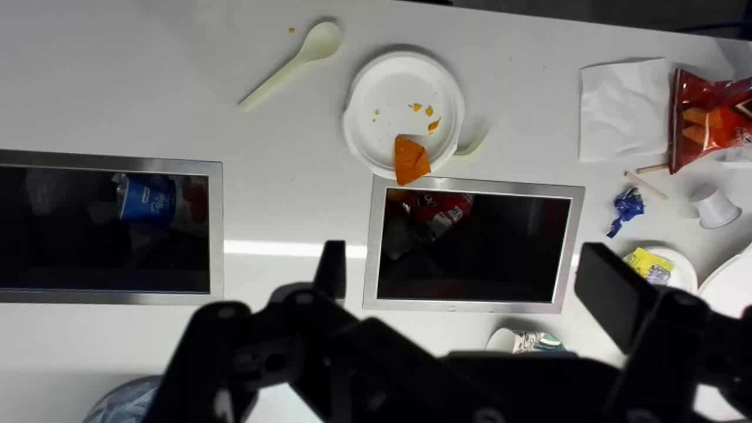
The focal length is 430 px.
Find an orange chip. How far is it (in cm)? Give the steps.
Position in the image: (411, 156)
Edges: (406, 138), (414, 180)
Apparent span = sqrt((414 - 406)^2 + (180 - 138)^2) = 43 px
True span: about 5.3 cm
Distance from the camera = focal length * true span / apparent span = 430 * 5.3 / 43 = 53.0 cm
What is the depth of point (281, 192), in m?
0.533
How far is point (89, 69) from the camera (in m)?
0.476
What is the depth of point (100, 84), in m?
0.481
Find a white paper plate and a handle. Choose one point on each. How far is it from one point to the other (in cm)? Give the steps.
White paper plate: at (403, 80), depth: about 51.7 cm
Handle: at (278, 78), depth: about 49.6 cm
Difference in the image plane: about 14.5 cm
Depth difference = 51.7 - 49.6 = 2.1 cm
Straight-line distance = sqrt(difference in the image plane^2 + depth difference^2) = sqrt(14.5^2 + 2.1^2) = 14.7 cm
